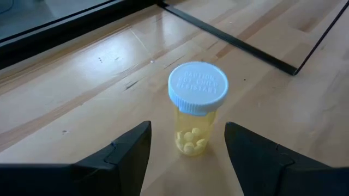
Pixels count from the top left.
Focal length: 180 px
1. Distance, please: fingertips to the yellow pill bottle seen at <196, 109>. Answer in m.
0.030 metres
